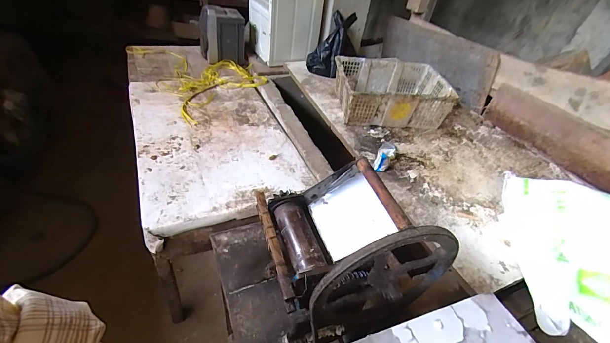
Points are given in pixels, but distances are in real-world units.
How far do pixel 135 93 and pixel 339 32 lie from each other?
3.210 feet

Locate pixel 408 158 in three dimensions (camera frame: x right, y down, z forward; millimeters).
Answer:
(395, -48, 1132)

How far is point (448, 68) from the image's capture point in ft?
5.16

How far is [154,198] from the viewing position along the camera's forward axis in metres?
0.88

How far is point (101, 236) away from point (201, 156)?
888 millimetres

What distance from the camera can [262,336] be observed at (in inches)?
24.02

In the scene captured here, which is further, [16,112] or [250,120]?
[16,112]

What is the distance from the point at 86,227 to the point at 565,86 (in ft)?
7.25

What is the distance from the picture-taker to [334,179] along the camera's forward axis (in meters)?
0.59

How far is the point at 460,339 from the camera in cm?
43.5

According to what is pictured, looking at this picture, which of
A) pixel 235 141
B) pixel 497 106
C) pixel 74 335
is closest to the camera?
pixel 74 335

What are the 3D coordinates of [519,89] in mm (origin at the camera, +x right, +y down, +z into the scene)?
(946, -360, 1313)

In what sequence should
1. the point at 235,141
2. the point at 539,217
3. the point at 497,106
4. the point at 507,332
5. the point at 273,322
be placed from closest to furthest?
the point at 507,332 → the point at 273,322 → the point at 539,217 → the point at 235,141 → the point at 497,106

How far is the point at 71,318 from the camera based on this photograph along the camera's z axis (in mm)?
267

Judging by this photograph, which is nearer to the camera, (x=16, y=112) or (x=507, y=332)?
(x=507, y=332)

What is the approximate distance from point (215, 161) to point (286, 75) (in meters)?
0.78

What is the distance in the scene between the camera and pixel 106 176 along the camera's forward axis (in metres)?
1.67

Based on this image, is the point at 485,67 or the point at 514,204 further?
the point at 485,67

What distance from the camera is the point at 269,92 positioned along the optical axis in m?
1.46

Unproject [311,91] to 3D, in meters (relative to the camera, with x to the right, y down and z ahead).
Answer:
(0.033, -0.398, 1.475)

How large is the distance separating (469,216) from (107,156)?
1880 mm

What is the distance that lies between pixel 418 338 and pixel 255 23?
5.571 feet

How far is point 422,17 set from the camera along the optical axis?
5.956ft
